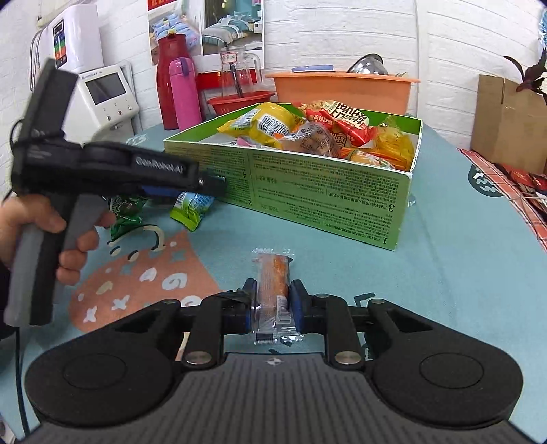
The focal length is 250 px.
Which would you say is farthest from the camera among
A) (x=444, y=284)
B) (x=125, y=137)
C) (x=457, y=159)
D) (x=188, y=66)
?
(x=125, y=137)

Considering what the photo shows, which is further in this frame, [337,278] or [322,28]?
[322,28]

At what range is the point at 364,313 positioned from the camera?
0.086 m

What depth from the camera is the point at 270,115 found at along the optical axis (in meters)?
0.296

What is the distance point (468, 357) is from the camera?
45 millimetres

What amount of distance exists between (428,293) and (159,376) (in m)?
0.173

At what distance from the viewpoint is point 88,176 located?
0.406 feet

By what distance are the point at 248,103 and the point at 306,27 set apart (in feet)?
0.976

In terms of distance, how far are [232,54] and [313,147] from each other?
50.4cm

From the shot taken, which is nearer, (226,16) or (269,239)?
(269,239)

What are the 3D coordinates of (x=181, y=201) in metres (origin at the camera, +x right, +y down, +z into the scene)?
(-0.100, -0.022, 0.257)

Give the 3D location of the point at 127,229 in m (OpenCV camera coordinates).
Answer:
(-0.166, 0.008, 0.251)

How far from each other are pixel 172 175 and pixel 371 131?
0.703 ft

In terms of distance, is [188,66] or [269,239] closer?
[269,239]

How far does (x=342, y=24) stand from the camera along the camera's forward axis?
0.530 metres

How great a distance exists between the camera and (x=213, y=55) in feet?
2.062

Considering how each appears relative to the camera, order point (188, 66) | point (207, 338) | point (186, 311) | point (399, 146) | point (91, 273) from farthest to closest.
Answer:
point (188, 66) → point (399, 146) → point (91, 273) → point (186, 311) → point (207, 338)

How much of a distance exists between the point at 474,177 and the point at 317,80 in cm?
32.5

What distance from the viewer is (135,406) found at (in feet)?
0.116

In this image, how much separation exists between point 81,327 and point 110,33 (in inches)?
40.76

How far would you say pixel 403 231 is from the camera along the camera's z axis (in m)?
0.212

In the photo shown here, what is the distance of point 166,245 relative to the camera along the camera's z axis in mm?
226

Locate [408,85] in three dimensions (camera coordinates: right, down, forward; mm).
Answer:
(261, -269, 401)
